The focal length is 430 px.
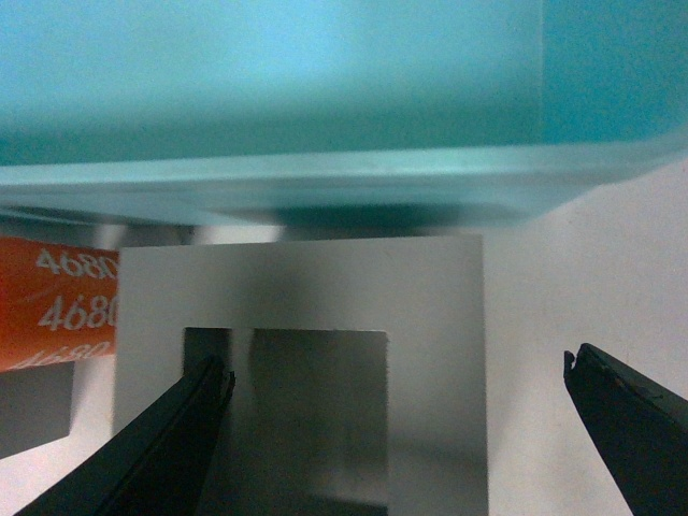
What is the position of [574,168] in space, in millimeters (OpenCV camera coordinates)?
(35, -15, 65)

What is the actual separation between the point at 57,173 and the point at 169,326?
43 millimetres

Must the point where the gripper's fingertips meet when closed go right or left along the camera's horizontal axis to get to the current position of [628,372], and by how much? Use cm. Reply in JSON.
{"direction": "right", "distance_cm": 4.9}

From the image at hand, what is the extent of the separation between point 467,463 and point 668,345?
0.355ft

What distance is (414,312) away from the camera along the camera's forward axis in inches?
3.54

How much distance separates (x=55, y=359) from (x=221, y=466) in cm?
8.5

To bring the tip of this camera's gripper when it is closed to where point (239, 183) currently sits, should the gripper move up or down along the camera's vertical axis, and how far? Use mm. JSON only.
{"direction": "up", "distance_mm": 38}

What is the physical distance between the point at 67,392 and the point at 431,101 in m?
0.215

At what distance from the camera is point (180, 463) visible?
0.257ft

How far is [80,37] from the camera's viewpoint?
22.5cm

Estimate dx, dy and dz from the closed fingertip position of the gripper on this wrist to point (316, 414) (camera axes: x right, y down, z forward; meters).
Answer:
(-0.015, 0.016, 0.007)

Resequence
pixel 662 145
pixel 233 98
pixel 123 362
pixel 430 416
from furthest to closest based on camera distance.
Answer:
1. pixel 233 98
2. pixel 123 362
3. pixel 430 416
4. pixel 662 145

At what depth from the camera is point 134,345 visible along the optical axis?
10.9 cm

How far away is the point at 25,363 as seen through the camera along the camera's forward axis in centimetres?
14.1

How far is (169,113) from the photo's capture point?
0.205 metres

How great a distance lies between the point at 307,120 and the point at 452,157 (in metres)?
0.129

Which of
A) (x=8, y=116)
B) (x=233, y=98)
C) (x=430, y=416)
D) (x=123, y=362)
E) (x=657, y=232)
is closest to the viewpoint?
(x=430, y=416)

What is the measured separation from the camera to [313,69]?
0.615 feet

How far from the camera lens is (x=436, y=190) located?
3.43 inches

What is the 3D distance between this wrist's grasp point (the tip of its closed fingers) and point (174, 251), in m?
0.058

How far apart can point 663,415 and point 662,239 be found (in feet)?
0.334

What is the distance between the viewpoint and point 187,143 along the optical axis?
7.93 inches

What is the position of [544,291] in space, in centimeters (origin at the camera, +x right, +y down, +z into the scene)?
(7.4, 1.1, 15.8)

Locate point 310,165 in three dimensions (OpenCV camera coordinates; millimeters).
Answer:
(-6, -18, 77)

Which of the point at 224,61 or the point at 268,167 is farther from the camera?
the point at 224,61

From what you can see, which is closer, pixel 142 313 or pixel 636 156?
pixel 636 156

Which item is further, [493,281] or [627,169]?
[493,281]
